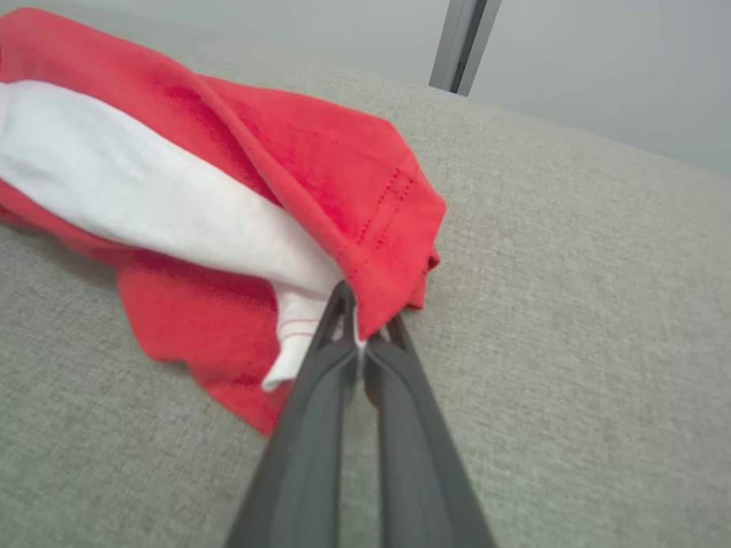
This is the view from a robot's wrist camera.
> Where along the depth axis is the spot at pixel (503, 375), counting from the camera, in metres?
0.133 metres
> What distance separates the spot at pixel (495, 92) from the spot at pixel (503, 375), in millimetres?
557 millimetres
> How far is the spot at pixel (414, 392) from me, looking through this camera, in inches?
2.7 inches
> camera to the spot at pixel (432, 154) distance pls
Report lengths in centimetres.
22.6 centimetres
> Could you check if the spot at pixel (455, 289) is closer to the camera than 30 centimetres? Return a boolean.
True
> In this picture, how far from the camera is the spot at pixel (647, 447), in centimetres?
12.3 centimetres
